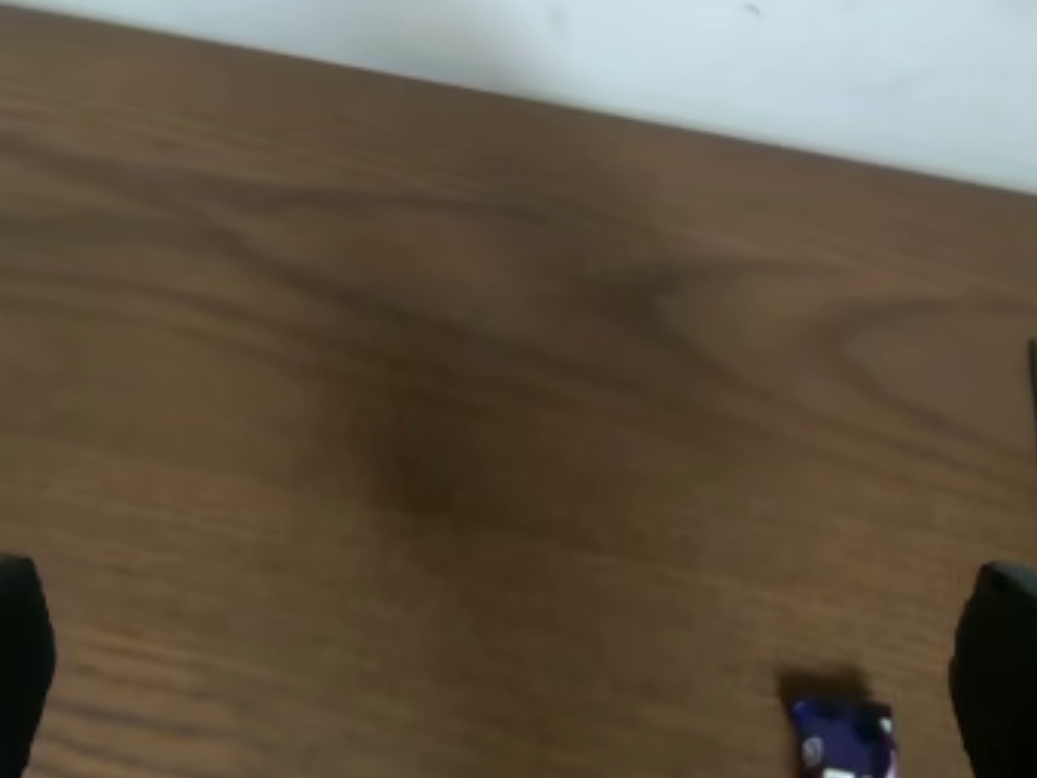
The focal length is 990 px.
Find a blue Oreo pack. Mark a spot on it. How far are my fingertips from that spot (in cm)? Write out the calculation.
Where the fingertips would meet: at (486, 614), depth ~ 9.5 cm
Blue Oreo pack: at (843, 730), depth ~ 33.1 cm
Ahead = object depth - fingertip depth = 33.1 - 9.5 = 23.6 cm
Right of the fingertips ~ 11.8 cm
Down from the fingertips ~ 12.3 cm
Distance = sqrt(ahead**2 + right**2 + down**2) = sqrt(23.6**2 + 11.8**2 + 12.3**2) = 29.1 cm
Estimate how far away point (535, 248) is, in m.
0.44
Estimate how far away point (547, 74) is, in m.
0.51
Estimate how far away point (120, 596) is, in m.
0.35
